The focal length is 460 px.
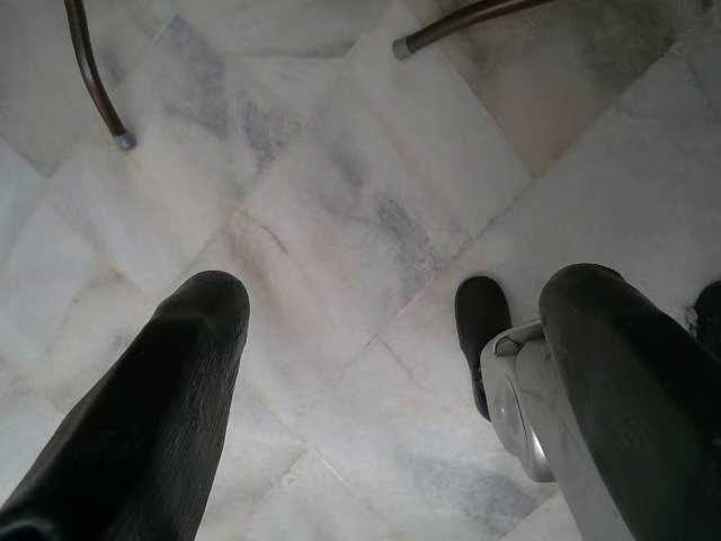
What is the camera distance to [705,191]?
1.841ft

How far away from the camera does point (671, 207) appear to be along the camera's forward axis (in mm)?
567

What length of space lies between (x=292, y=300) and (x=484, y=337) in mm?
265

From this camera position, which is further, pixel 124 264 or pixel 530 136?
pixel 124 264

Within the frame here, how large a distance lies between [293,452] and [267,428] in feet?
0.16

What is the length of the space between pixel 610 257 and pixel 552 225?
8.1 centimetres

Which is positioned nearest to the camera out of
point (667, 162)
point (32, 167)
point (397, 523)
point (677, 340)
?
point (677, 340)

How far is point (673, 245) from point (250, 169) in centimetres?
55.7

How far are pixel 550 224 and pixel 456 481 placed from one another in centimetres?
36.2

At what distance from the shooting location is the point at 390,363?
2.056 feet

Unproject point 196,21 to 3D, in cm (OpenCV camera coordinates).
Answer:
(-23.9, -35.5, 65.8)

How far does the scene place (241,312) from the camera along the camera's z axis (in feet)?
0.32

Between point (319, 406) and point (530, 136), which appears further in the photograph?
point (319, 406)

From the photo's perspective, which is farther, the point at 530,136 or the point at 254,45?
the point at 254,45

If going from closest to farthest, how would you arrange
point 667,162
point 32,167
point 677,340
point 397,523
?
point 677,340 < point 667,162 < point 397,523 < point 32,167

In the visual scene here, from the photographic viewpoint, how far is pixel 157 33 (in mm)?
667

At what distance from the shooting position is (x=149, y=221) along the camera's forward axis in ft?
2.21

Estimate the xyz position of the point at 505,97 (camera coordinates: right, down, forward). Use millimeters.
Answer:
(181, -221, 591)

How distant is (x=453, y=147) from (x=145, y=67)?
0.46 metres

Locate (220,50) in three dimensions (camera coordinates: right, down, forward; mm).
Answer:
(-203, -311, 651)

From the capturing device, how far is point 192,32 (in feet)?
2.16

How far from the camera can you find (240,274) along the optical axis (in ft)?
2.15

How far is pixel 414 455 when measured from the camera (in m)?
0.63
